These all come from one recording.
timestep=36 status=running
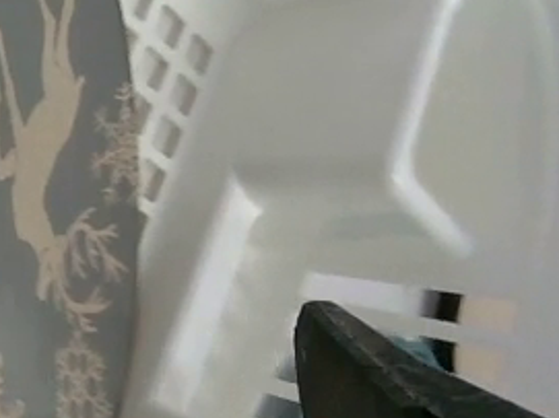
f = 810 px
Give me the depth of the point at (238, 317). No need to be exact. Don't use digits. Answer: Forty centimetres.
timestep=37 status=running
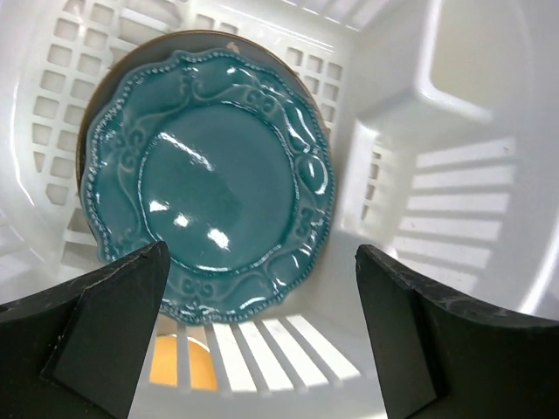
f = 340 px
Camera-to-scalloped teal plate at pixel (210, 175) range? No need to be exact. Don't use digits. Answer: Twenty-six centimetres.
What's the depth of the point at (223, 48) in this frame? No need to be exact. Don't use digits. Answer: Twenty-five centimetres.
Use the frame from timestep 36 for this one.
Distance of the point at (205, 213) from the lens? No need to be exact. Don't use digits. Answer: Thirty-six centimetres.
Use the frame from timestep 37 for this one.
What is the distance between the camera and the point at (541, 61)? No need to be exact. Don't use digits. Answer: Twenty-four centimetres.
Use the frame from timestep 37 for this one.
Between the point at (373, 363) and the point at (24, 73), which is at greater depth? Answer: The point at (24, 73).
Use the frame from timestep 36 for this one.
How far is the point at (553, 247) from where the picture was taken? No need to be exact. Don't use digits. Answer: Thirty-six centimetres.
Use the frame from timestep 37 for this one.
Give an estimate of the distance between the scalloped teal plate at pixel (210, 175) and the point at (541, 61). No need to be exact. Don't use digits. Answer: Twenty-five centimetres.
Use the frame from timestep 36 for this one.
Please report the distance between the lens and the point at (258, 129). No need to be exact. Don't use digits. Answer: Thirty-six centimetres.
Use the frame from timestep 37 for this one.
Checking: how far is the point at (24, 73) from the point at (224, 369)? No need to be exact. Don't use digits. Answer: Twenty-seven centimetres.
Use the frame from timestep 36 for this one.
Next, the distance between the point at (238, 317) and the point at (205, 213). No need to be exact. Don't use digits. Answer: Seven centimetres.
